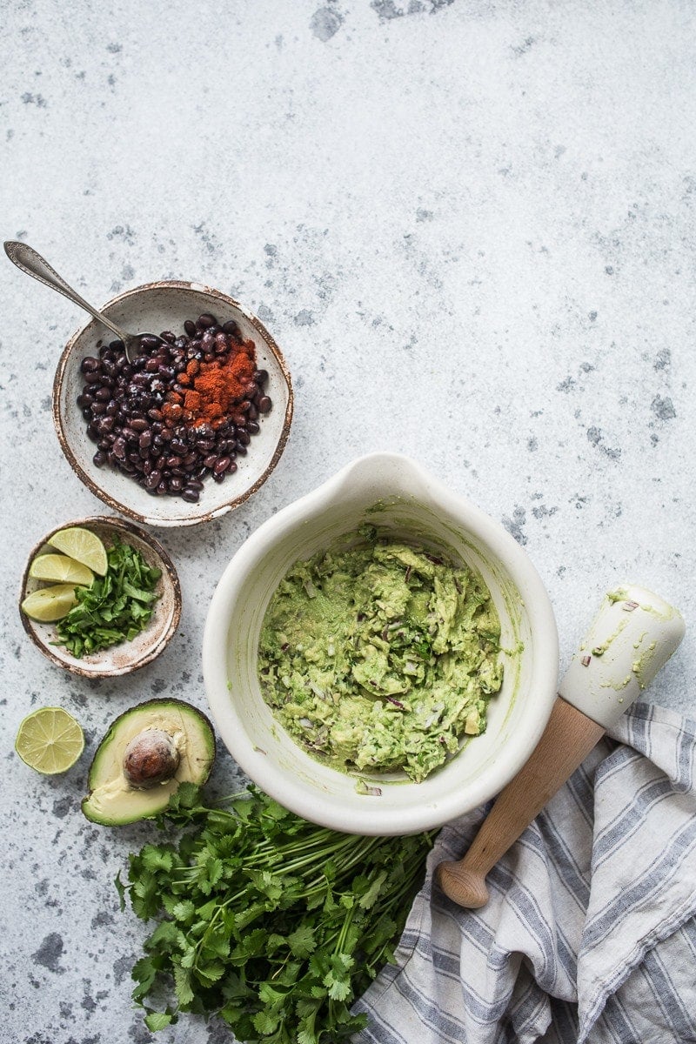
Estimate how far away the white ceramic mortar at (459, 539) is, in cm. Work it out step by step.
Endpoints: (380, 455), (380, 836)
Physical span ~ 23.5 cm
Apparent span = 836 - 455 = 381 px
Focal length ~ 1410 px
Depth = focal length * physical span / apparent span = 1410 * 23.5 / 381 = 87.0 cm
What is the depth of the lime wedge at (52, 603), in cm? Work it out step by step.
Endpoints: (21, 603), (75, 603)
Physical span ~ 3.7 cm
Apparent span = 75 - 21 = 54 px
Depth = focal length * physical span / apparent span = 1410 * 3.7 / 54 = 96.6 cm
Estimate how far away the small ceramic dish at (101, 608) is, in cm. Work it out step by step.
Endpoints: (100, 516), (100, 678)
Physical span ~ 11.2 cm
Apparent span = 678 - 516 = 162 px
Depth = focal length * physical span / apparent span = 1410 * 11.2 / 162 = 97.5 cm
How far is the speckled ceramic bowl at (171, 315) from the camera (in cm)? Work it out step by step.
Endpoints: (170, 281), (170, 529)
Physical span ~ 17.1 cm
Apparent span = 529 - 281 = 248 px
Depth = focal length * physical span / apparent span = 1410 * 17.1 / 248 = 97.2 cm
